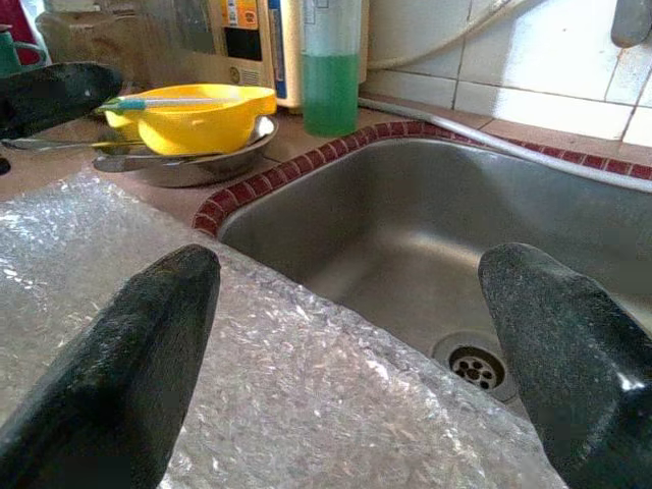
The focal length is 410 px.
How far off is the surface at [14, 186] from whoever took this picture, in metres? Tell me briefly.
The camera sees the surface at [14, 186] at a depth of 0.353 metres.
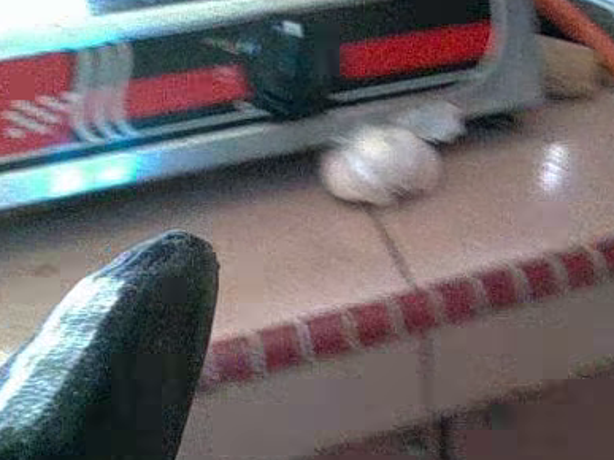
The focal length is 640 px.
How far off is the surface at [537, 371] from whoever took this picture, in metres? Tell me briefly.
The camera sees the surface at [537, 371] at a depth of 0.299 metres.
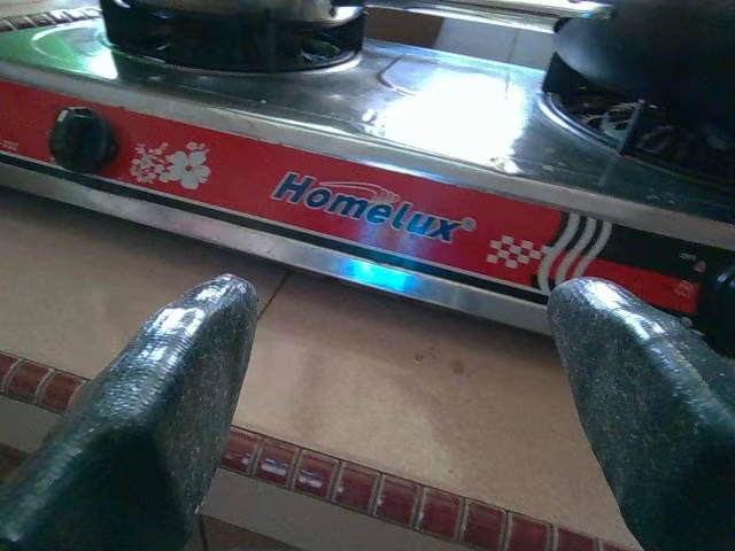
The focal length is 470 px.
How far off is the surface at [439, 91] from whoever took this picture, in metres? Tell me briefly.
The camera sees the surface at [439, 91] at a depth of 0.385 metres.
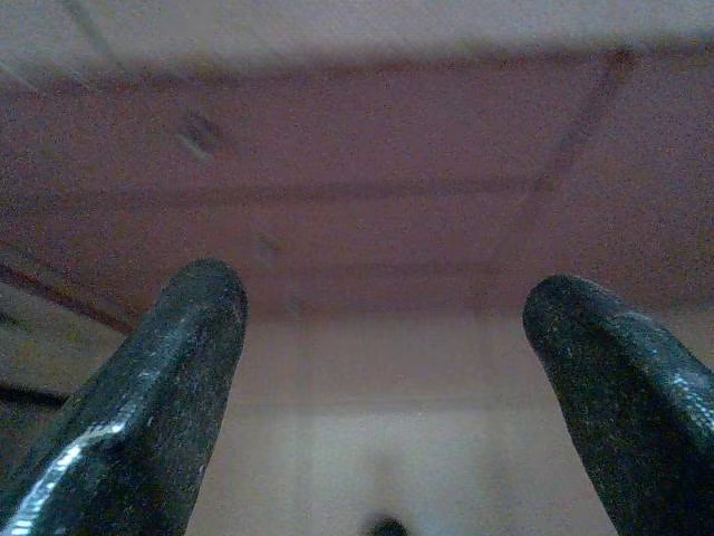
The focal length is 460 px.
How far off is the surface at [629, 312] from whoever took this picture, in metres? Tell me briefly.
The camera sees the surface at [629, 312] at a depth of 0.076 metres.
